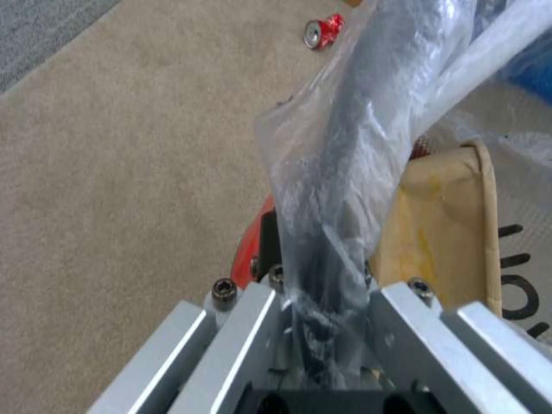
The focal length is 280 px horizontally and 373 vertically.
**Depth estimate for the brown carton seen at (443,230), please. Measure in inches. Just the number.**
5.9

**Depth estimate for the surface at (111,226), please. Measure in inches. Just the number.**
15.4

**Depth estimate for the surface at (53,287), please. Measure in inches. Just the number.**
13.3

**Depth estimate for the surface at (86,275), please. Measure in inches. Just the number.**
14.0

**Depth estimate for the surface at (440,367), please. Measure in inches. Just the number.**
2.5

